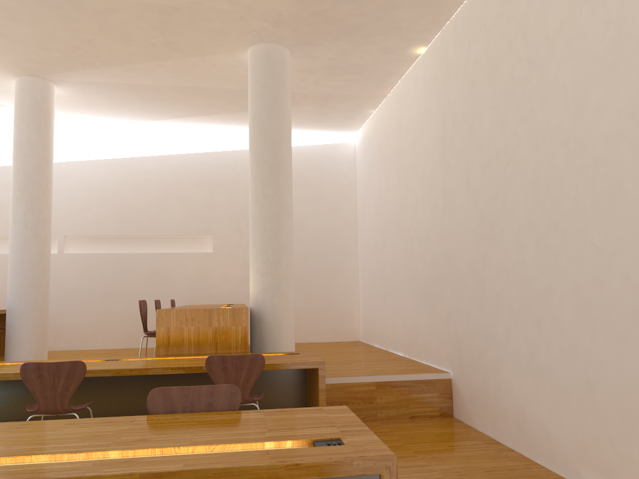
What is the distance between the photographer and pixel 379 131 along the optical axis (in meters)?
7.30

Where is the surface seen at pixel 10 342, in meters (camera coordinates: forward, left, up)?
(6.03, 3.37, -1.12)

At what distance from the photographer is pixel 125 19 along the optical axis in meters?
5.03

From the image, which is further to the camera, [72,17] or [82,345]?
[82,345]

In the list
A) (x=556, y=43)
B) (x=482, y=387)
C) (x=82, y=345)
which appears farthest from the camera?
(x=82, y=345)

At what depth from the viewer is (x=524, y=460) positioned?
3.52 m

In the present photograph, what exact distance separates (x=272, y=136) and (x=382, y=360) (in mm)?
2612

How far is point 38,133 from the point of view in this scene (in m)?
6.31

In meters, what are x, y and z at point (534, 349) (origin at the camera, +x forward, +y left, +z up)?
(3.51, -1.37, -0.70)

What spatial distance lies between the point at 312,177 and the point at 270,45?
11.1ft

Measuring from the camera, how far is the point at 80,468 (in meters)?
1.53

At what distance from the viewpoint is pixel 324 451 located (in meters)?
1.64

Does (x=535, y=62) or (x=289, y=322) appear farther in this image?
(x=289, y=322)

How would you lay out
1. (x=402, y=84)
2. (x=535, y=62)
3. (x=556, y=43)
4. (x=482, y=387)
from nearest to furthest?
(x=556, y=43) < (x=535, y=62) < (x=482, y=387) < (x=402, y=84)

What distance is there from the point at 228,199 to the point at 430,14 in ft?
14.8

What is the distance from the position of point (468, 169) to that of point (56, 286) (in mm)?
6169

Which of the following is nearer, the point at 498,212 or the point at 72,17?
the point at 498,212

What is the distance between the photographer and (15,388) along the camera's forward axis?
4.31 meters

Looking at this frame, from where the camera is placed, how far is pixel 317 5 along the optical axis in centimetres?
470

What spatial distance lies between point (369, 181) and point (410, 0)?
11.6 feet

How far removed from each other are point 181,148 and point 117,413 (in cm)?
499

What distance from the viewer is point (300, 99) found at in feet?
23.1

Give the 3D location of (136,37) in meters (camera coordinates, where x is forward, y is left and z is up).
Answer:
(5.35, 1.77, 1.96)
